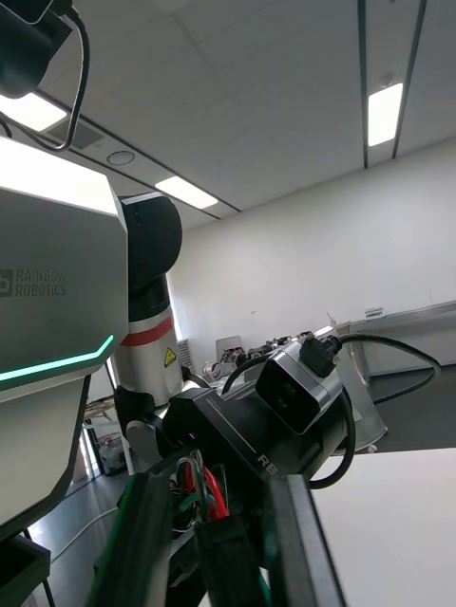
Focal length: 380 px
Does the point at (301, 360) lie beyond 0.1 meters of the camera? yes
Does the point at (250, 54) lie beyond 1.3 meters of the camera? yes
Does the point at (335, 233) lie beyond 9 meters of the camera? no
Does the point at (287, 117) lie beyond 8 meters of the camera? no
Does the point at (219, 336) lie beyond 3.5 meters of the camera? yes
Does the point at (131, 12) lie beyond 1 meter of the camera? yes
